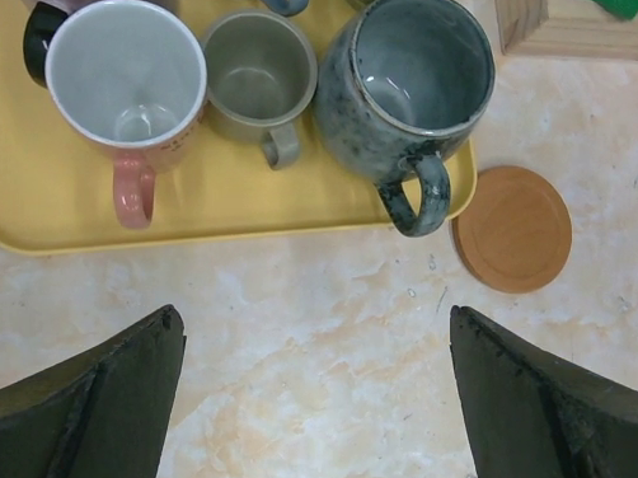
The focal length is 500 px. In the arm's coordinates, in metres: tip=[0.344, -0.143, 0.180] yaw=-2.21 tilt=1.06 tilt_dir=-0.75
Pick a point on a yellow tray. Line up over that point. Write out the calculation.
Yellow tray: pixel (41, 184)
Spot straight below the gripper: (268, 332)
Gap right in the picture ≈ -0.136 m
Gap up in the picture ≈ 0.084 m
Picture right, in the arm's axes = (cos(yaw), sin(yaw)) = (cos(-2.21), sin(-2.21)) = (-0.597, -0.803)
Picture up, in the arm's axes = (-sin(yaw), cos(yaw)) = (0.803, -0.597)
Move = gap right · picture right + gap up · picture up = -0.136 · (-0.597, -0.803) + 0.084 · (0.803, -0.597) = (0.149, 0.059) m
Target = tip + move = (0.344, -0.143) + (0.149, 0.059) = (0.493, -0.084) m
Distance to move = √(0.149² + 0.059²) = 0.160 m
Lined up before the move (within 0.02 m)? 0.160 ≥ 0.02, so no
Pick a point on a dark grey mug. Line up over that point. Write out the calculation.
Dark grey mug: pixel (404, 89)
Spot straight below the gripper: (268, 332)
Gap right in the picture ≈ 0.083 m
Gap up in the picture ≈ 0.155 m
Picture right, in the arm's axes = (cos(yaw), sin(yaw)) = (cos(-2.21), sin(-2.21)) = (-0.597, -0.803)
Picture up, in the arm's axes = (-sin(yaw), cos(yaw)) = (0.803, -0.597)
Move = gap right · picture right + gap up · picture up = 0.083 · (-0.597, -0.803) + 0.155 · (0.803, -0.597) = (0.075, -0.159) m
Target = tip + move = (0.344, -0.143) + (0.075, -0.159) = (0.419, -0.302) m
Distance to move = √(0.075² + (-0.159)²) = 0.176 m
Lined up before the move (within 0.02 m)? 0.176 ≥ 0.02, so no
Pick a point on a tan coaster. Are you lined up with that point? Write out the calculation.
Tan coaster: pixel (515, 230)
Spot straight below the gripper: (268, 332)
Gap right in the picture ≈ 0.171 m
Gap up in the picture ≈ 0.071 m
Picture right, in the arm's axes = (cos(yaw), sin(yaw)) = (cos(-2.21), sin(-2.21)) = (-0.597, -0.803)
Picture up, in the arm's axes = (-sin(yaw), cos(yaw)) = (0.803, -0.597)
Move = gap right · picture right + gap up · picture up = 0.171 · (-0.597, -0.803) + 0.071 · (0.803, -0.597) = (-0.045, -0.180) m
Target = tip + move = (0.344, -0.143) + (-0.045, -0.180) = (0.299, -0.323) m
Distance to move = √((-0.045)² + (-0.180)²) = 0.186 m
Lined up (within 0.02 m)? 0.186 ≥ 0.02, so no
